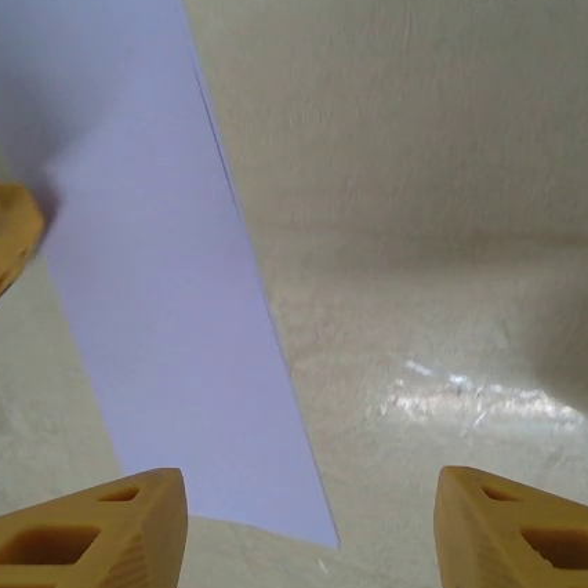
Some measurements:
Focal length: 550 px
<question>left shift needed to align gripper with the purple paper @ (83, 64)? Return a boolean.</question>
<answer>True</answer>
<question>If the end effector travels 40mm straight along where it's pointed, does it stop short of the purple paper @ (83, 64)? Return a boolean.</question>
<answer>True</answer>
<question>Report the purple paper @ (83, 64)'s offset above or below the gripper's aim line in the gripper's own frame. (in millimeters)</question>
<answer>up: 62</answer>
